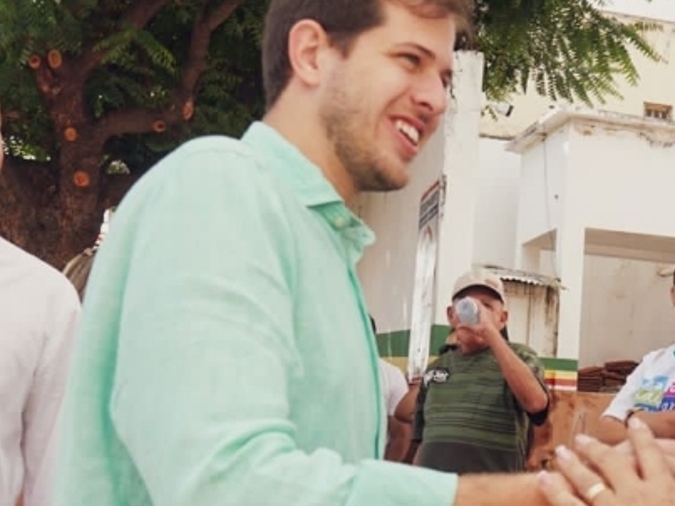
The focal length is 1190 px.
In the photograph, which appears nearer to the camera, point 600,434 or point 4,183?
point 600,434

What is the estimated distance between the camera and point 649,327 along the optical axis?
2194 centimetres

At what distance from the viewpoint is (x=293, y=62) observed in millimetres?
1832

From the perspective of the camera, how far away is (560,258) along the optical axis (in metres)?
18.9

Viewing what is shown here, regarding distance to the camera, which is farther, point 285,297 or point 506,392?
point 506,392

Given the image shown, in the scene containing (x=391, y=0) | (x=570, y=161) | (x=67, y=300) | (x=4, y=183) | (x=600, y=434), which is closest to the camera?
(x=391, y=0)

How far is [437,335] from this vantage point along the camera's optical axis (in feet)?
26.5

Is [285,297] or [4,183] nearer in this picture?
[285,297]

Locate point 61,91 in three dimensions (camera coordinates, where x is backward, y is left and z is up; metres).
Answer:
(-7.61, 1.64, 0.98)

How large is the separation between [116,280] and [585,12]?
23.7 feet

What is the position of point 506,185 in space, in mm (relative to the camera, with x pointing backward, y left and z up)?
(-21975, -3150, 1264)

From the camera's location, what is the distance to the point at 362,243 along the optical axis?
5.77 feet

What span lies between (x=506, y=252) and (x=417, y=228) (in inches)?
506

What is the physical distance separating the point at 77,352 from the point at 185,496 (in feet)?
1.12

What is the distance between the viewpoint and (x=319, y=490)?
126 centimetres

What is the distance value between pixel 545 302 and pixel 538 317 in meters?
0.28

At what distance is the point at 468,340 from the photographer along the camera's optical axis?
5735mm

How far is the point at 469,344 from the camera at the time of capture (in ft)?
18.9

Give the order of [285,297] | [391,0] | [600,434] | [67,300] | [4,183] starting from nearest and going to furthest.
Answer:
[285,297] → [391,0] → [67,300] → [600,434] → [4,183]

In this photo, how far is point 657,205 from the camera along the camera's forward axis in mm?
19057

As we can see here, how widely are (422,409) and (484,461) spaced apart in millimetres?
517

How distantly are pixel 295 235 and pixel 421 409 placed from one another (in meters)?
4.52

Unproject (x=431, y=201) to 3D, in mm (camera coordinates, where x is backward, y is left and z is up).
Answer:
(-8434, -669, 362)
